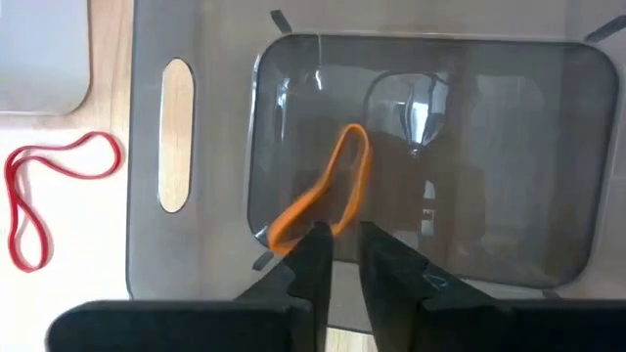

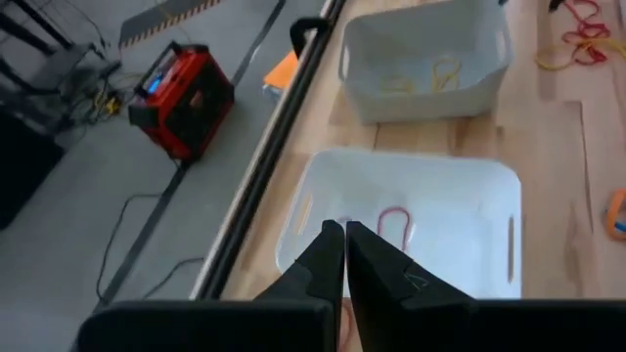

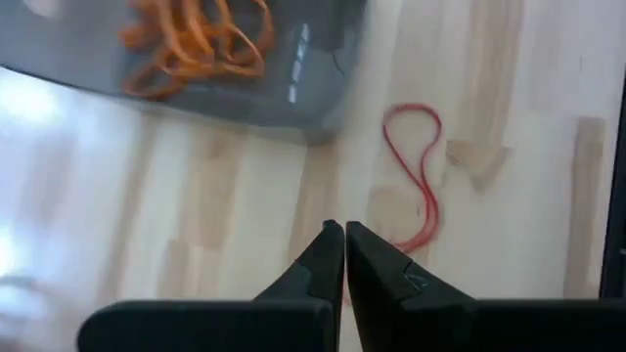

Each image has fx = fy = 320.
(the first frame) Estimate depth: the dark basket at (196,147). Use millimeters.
184
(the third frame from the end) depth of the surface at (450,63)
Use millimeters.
157
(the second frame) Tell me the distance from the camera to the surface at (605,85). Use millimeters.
371
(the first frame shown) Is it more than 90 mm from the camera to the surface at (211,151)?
Yes
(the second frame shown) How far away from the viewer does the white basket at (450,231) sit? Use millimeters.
333
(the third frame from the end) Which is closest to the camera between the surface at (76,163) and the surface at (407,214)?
surface at (407,214)
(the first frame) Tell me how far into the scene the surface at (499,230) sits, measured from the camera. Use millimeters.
159
